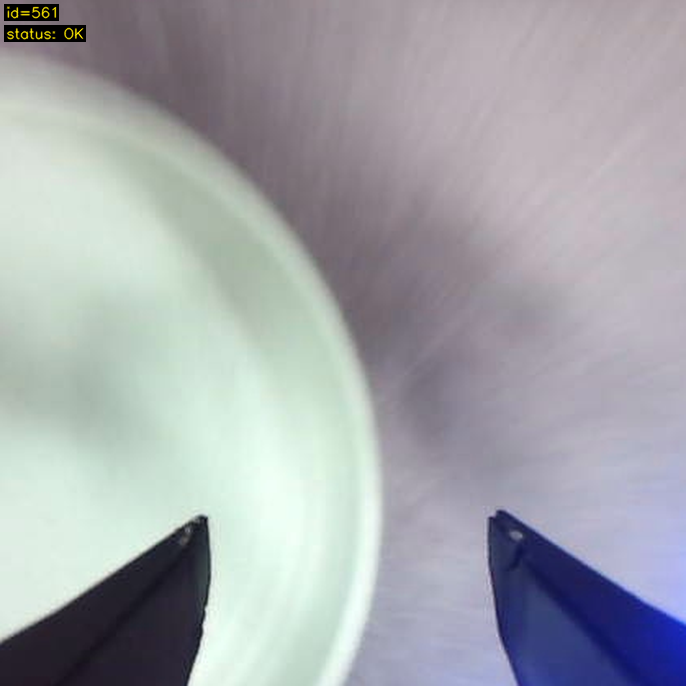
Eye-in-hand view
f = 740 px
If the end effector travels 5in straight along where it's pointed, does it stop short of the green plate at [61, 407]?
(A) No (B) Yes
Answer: A
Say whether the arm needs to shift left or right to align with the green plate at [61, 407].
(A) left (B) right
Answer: A
